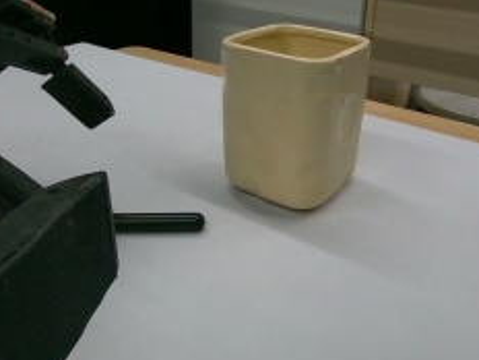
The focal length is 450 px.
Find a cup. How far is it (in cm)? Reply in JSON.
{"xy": [294, 65], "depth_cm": 25.7}
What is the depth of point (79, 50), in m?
0.66
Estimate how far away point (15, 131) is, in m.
0.41
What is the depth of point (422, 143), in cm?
41.7
